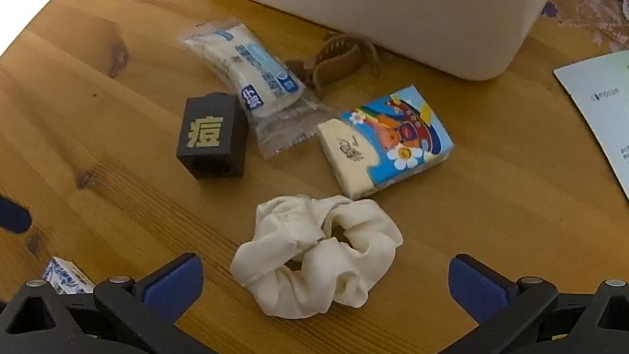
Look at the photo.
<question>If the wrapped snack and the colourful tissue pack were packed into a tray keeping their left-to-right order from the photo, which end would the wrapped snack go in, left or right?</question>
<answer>Left</answer>
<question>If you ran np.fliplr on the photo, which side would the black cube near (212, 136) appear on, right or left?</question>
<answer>Right</answer>
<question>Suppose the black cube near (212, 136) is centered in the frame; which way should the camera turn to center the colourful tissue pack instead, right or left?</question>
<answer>Right</answer>
